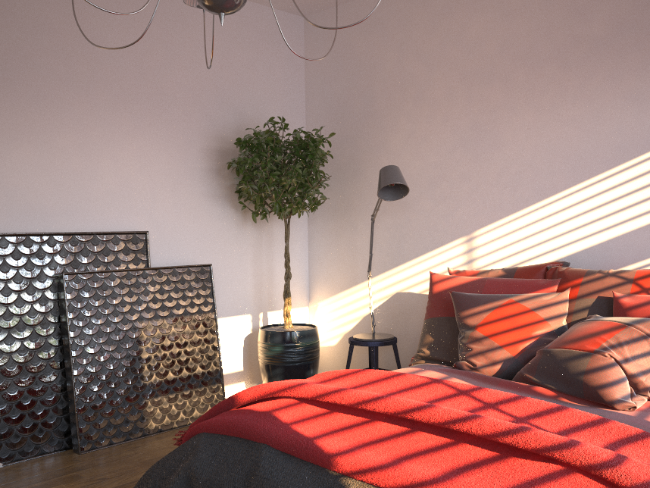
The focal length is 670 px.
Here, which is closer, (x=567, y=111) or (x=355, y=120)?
(x=567, y=111)

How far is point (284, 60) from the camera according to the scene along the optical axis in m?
5.21

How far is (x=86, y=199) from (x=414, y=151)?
2161mm

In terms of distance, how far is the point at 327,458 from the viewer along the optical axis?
7.11ft

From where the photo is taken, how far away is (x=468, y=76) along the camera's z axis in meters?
4.32

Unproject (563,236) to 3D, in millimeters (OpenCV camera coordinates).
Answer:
(1389, -42, 3901)

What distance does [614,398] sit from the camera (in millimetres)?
2556

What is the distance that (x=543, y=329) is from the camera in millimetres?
3253

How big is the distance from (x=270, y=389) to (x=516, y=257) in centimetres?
207

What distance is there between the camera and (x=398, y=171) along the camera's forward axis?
4001 millimetres

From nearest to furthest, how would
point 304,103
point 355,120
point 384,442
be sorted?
1. point 384,442
2. point 355,120
3. point 304,103

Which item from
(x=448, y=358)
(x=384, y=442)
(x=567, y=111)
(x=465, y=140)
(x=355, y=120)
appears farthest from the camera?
(x=355, y=120)

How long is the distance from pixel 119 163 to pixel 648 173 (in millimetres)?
3081

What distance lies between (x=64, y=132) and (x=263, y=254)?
5.55 feet

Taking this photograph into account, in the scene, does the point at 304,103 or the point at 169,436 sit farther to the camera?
the point at 304,103

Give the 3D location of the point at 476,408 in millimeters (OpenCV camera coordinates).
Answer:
(537, 580, 2351)

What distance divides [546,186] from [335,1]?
217cm

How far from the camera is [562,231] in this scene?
3.91m

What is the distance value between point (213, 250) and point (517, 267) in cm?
209

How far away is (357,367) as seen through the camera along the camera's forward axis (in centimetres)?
506

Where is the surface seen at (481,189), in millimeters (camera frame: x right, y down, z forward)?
(996, -349, 4274)

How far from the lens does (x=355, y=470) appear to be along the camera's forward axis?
2077mm

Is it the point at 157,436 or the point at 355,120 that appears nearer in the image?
the point at 157,436
